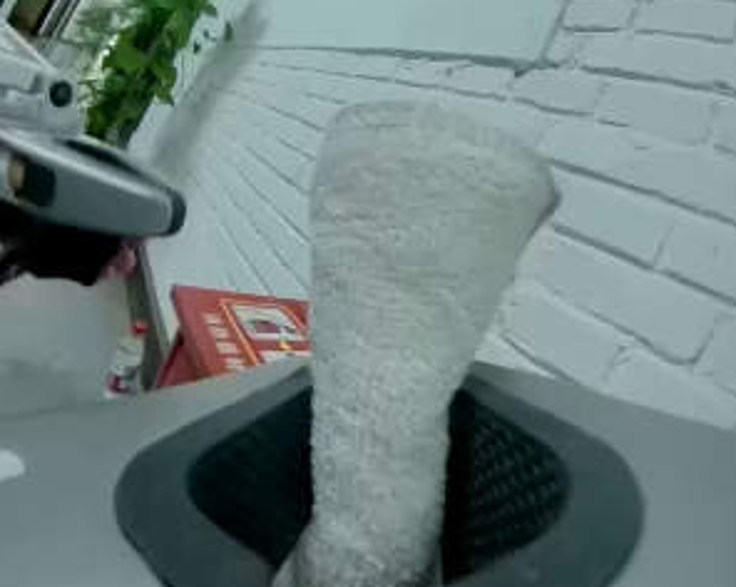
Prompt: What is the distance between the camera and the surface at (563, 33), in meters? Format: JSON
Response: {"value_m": 0.355}

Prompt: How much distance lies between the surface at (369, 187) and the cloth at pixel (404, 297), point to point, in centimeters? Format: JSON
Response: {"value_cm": 2.5}

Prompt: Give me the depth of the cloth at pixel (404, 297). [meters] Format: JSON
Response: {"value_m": 0.083}

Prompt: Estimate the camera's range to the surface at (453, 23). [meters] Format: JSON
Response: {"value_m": 0.482}

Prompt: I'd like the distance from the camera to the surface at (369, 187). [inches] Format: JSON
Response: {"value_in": 3.2}

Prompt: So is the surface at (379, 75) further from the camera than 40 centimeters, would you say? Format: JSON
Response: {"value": true}

